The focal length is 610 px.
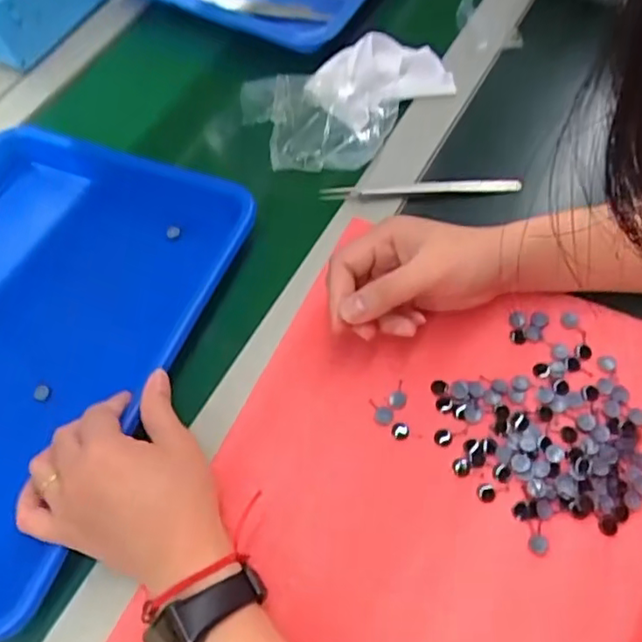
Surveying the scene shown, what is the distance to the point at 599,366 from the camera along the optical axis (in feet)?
1.294

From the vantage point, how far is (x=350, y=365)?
40.4 cm

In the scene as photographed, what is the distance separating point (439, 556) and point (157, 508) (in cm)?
16.0

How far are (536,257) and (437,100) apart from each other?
203mm

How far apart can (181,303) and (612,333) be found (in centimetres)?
34.2

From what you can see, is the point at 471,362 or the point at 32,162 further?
the point at 32,162

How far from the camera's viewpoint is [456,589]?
0.337 meters

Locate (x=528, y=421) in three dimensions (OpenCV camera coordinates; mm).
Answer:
(131, 63, 384)

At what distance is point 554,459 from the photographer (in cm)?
36.5

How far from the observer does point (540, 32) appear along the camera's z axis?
0.544m

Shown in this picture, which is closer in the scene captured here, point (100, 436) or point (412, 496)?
point (100, 436)

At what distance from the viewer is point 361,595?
1.110 feet

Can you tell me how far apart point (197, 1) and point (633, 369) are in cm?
53.1

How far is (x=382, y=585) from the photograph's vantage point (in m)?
0.340

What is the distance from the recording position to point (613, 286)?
0.415 metres

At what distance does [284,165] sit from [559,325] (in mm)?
255

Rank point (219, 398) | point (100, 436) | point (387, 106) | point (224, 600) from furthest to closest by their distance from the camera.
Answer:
point (387, 106) → point (219, 398) → point (100, 436) → point (224, 600)

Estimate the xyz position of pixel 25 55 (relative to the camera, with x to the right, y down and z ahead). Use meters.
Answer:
(-0.283, -0.255, 0.583)

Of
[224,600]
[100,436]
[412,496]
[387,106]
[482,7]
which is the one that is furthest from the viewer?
[482,7]

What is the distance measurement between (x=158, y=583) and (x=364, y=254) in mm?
221

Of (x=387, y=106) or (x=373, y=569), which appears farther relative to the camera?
(x=387, y=106)

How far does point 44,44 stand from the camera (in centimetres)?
59.5

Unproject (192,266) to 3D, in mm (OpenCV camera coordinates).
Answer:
(-108, -46, 513)
